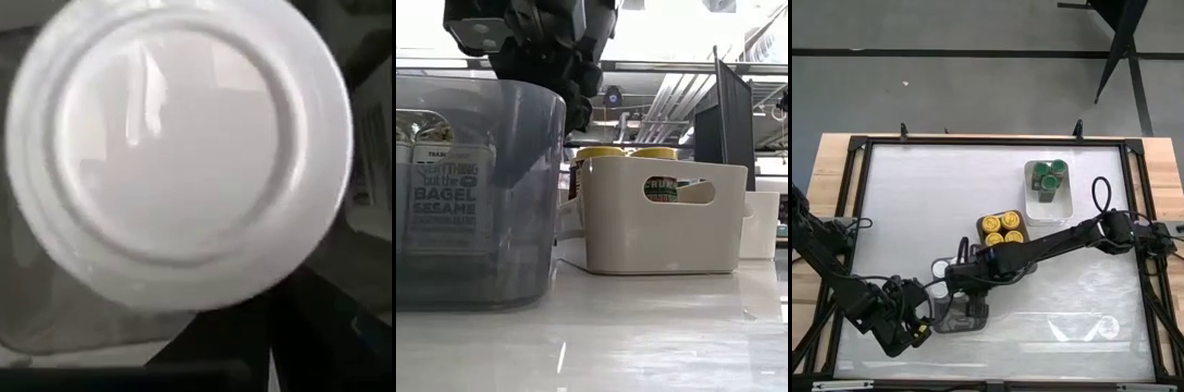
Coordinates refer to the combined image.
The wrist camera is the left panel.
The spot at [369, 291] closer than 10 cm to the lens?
no

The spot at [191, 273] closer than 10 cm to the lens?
yes

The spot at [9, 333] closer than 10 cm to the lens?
no

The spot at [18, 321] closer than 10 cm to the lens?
no

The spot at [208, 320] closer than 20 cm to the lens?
yes

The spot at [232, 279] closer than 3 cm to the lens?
no

